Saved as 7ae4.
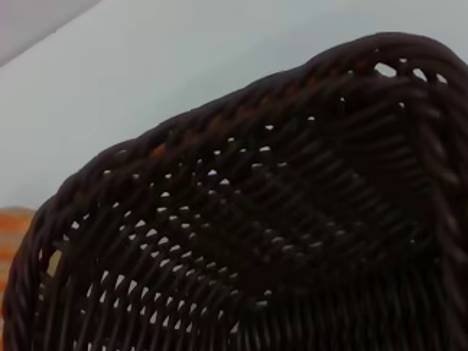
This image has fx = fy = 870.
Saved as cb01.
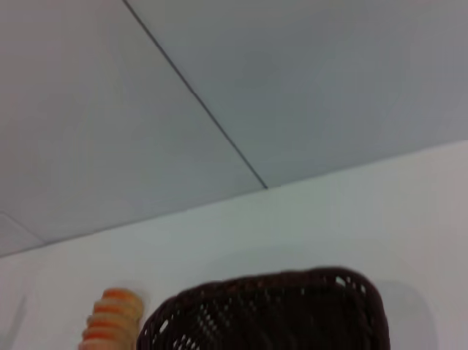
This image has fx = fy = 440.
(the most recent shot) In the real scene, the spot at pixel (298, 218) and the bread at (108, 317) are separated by 0.228 m, point to point.
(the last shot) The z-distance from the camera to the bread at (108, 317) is 0.473 m.
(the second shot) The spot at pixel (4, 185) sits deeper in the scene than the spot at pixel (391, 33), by 0.233 m.
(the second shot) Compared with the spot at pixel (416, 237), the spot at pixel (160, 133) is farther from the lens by 0.102 m.
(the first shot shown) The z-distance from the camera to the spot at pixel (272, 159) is 0.267 m.
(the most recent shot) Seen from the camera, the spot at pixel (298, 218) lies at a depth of 0.475 m.
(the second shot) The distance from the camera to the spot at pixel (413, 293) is 0.361 m.
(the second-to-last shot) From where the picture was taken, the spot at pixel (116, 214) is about 0.296 m away.
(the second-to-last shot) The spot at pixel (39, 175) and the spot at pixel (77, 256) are 0.207 m apart.
